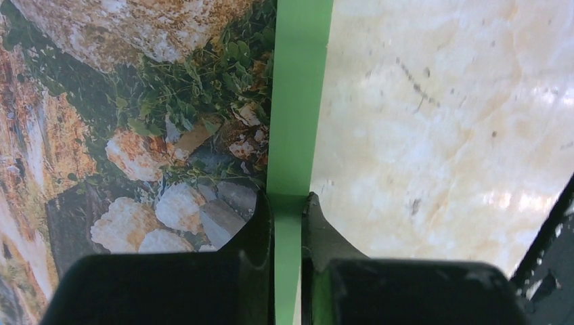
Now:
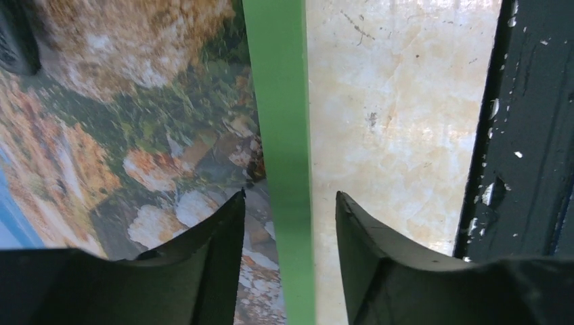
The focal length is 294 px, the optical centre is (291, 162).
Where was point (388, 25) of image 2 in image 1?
[463, 87]
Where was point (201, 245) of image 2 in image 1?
on the gripper
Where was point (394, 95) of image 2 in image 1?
[449, 181]
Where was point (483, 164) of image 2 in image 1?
[538, 260]
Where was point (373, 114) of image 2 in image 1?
[417, 201]
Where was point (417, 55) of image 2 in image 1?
[494, 133]
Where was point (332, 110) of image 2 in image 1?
[362, 193]
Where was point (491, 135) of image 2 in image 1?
[558, 233]
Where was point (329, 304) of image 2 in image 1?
out of view
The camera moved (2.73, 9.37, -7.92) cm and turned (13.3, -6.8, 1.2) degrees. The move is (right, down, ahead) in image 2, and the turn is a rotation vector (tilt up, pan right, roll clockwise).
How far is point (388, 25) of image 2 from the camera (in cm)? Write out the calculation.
Same point in image 1: (463, 87)
Lens distortion: small
With the camera's turn undone = (463, 87) rotated by (-13.3, 6.8, -1.2) degrees = (505, 150)
Disparity in y = 150 - 25 = 125 px
Pixels from centre = 150 - 162 = -12 px
Depth = (focal length * move down - pixels from centre * move ahead) / disparity = (294 * 9.37 - (-12) * (-7.92)) / 125 = (2754.78 - 95.04) / 125 = 2659.74 / 125 = 21.3 cm
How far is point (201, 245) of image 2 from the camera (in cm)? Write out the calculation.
Same point in image 1: it moves with the camera, so can't triangulate
Depth: about 8.3 cm
